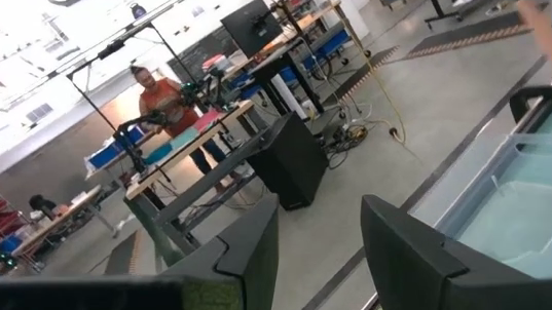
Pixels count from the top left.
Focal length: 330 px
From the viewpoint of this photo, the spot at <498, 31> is 3.0 metres away.
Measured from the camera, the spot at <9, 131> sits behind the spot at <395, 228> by 4.2 metres.
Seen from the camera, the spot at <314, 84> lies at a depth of 4.1 metres.
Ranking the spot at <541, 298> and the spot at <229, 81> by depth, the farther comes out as the spot at <229, 81>.
